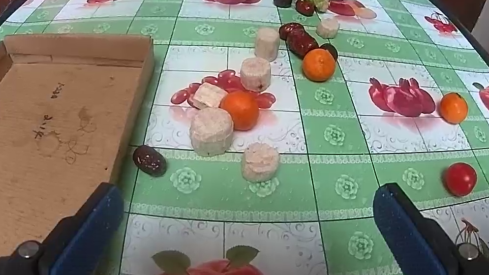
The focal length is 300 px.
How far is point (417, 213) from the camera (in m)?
0.081
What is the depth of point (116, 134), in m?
0.235
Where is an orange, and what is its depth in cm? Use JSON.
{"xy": [242, 106], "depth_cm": 23.9}
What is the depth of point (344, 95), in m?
0.297
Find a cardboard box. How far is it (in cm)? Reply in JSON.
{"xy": [40, 126], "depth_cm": 22.8}
